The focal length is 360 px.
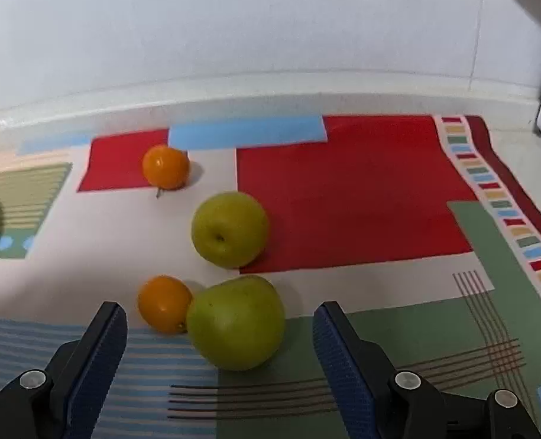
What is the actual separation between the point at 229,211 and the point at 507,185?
28.3 cm

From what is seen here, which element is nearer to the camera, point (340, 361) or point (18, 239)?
point (340, 361)

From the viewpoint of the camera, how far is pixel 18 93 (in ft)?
1.090

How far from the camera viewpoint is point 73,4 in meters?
0.281

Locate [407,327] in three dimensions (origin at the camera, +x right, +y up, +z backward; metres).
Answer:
(0.085, -0.065, -0.206)

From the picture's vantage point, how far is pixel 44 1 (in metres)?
0.271

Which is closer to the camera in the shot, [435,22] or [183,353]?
[183,353]

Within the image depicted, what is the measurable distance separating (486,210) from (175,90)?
0.329 m

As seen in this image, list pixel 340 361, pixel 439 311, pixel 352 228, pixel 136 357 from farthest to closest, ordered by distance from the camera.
pixel 352 228, pixel 439 311, pixel 136 357, pixel 340 361

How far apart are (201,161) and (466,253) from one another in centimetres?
24.7

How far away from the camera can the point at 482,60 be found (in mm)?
364

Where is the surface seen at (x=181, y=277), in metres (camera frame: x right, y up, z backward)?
(-0.059, -0.040, -0.237)

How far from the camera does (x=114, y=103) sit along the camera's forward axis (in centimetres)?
35.7

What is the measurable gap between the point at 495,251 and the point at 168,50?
0.354m

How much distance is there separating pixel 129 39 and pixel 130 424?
342mm

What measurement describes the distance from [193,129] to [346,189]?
0.553 feet

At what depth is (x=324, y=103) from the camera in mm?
370

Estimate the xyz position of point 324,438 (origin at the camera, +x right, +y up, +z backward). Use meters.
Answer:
(0.030, -0.108, -0.157)

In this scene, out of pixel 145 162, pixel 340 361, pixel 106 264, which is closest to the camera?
pixel 340 361

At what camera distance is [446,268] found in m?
0.239

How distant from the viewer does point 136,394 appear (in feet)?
0.560

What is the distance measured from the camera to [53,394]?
0.215 ft

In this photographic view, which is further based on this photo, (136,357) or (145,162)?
(145,162)
